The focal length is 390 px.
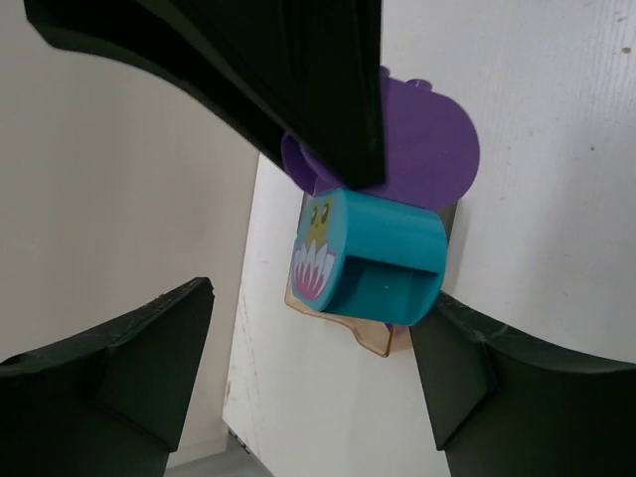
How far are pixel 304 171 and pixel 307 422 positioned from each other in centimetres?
45.1

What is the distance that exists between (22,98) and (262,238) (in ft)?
1.134

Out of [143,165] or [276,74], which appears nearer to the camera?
[276,74]

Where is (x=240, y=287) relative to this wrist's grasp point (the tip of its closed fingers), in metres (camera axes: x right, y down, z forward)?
(-0.129, 0.057, 0.508)

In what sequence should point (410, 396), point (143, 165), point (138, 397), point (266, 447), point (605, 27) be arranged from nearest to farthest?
point (138, 397), point (605, 27), point (410, 396), point (143, 165), point (266, 447)

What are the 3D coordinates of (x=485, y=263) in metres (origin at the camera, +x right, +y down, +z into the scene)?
(0.146, 0.017, 0.343)

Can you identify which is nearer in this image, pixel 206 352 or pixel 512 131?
pixel 512 131

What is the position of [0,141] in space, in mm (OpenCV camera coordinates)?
(-361, -115, 433)

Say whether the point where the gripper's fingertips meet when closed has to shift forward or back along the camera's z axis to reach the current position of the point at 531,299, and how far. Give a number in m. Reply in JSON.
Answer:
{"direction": "forward", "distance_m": 0.161}

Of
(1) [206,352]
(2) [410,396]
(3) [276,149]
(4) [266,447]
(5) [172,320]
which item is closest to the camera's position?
(5) [172,320]

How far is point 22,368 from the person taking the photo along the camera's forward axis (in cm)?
6.7

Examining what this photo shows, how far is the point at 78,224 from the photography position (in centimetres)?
49.4

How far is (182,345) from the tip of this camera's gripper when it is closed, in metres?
0.049

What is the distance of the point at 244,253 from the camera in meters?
0.657

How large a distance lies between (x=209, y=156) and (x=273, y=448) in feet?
1.447

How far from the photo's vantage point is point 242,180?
2.078ft

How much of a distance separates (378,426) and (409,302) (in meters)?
0.355

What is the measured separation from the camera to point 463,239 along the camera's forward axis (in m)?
0.360

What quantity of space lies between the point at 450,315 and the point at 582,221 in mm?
248

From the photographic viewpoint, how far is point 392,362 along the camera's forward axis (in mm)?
411

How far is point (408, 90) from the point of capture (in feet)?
0.389

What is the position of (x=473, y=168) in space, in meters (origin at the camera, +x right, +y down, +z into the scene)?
(0.049, -0.024, 0.124)

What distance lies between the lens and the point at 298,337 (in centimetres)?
53.3

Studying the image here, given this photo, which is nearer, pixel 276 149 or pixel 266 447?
pixel 276 149

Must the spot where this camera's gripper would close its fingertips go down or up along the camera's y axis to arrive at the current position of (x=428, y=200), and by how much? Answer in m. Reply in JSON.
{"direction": "up", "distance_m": 0.030}

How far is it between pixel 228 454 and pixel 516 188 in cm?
67.3

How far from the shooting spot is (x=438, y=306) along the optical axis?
0.113 meters
